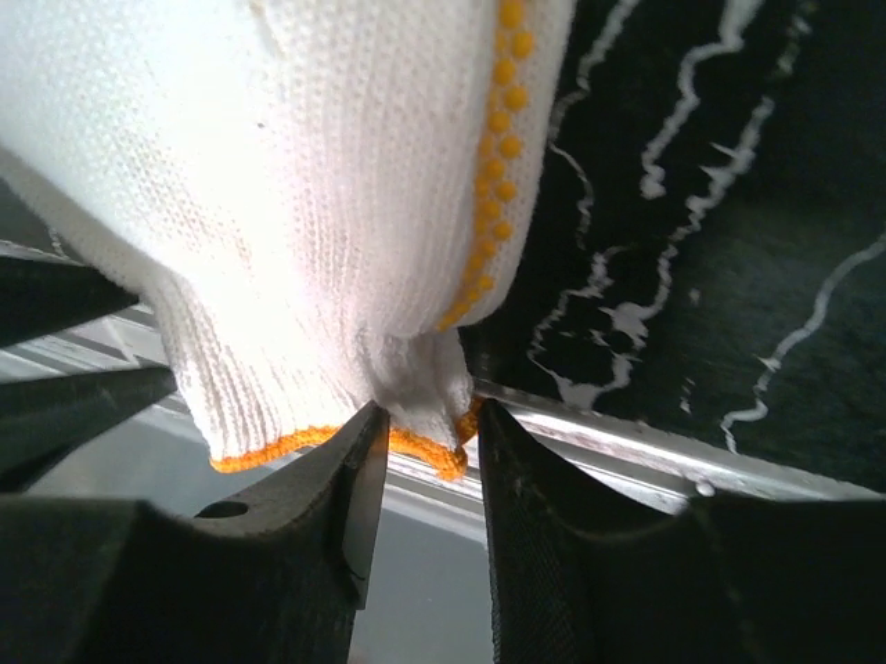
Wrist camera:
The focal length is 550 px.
**What is the depth value of the cream glove located at (263, 165)?
(1) 4.7 cm (2) 9.6 cm**
(2) 9.6 cm

**Is the cream glove located at (263, 165) located on the left relative to the gripper in this image?
(1) Yes (2) No**
(1) Yes

